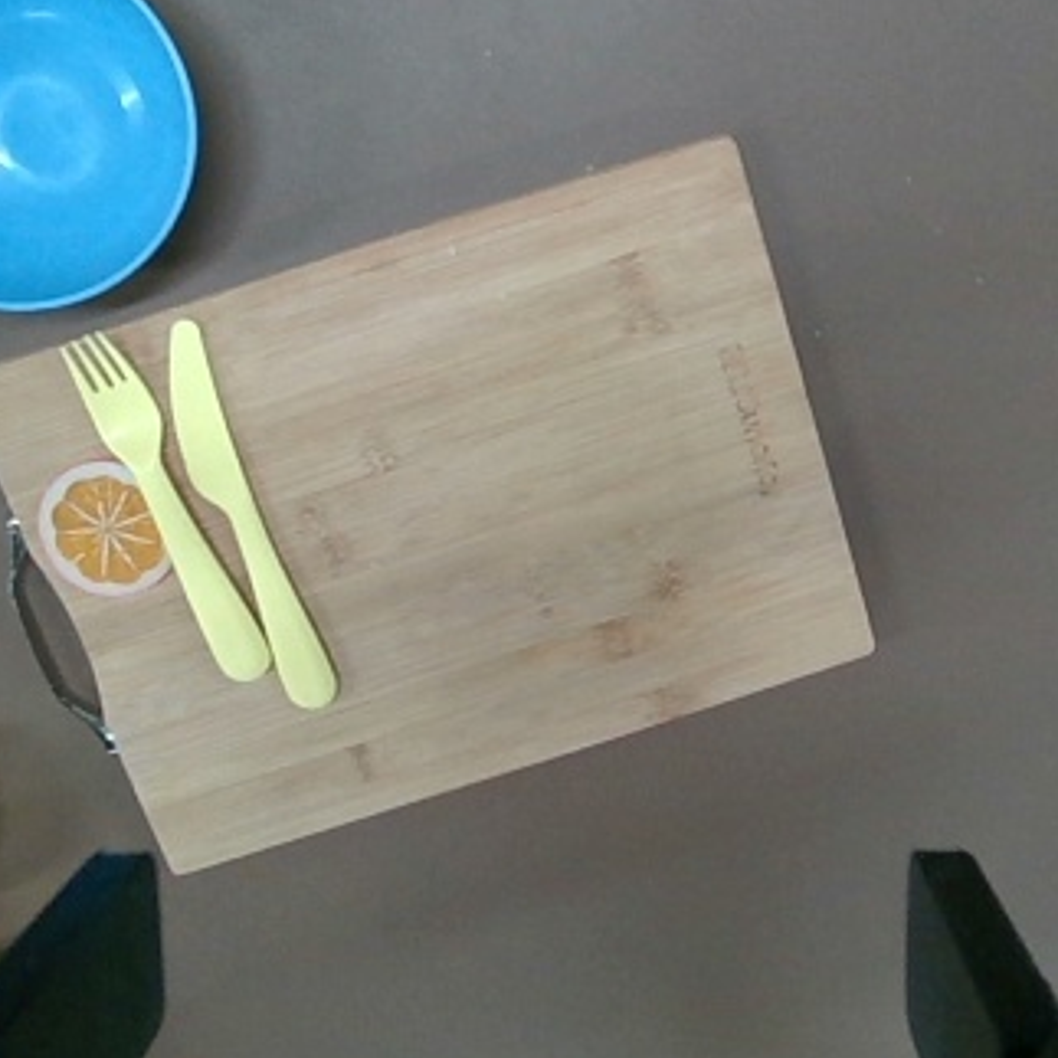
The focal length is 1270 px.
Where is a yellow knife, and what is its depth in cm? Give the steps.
Location: (194, 401)
Endpoints: (171, 344), (314, 707)
Span in the image = √((314 - 171)² + (707 - 344)²) = 390 px
Real span ≈ 16.5 cm
Depth = focal length × real span / span in the image = 1270 × 16.5 / 390 = 53.7 cm
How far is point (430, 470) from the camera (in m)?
0.531
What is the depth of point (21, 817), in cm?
55.9
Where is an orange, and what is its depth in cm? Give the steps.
Location: (99, 532)
Endpoints: (76, 470), (122, 593)
Span in the image = √((122 - 76)² + (593 - 470)²) = 131 px
Real span ≈ 5.5 cm
Depth = focal length × real span / span in the image = 1270 × 5.5 / 131 = 53.3 cm
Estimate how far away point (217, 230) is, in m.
0.516
